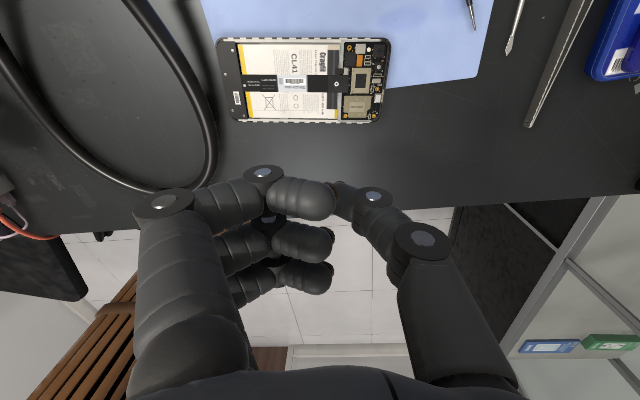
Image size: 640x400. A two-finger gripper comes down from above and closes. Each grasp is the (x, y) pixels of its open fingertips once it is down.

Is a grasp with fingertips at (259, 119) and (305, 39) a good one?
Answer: No

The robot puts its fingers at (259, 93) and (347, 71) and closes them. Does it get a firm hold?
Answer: No

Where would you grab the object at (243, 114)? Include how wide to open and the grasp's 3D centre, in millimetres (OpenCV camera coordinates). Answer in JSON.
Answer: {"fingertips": [[301, 25], [304, 128]], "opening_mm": 90, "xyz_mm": [-17, -115, 227]}

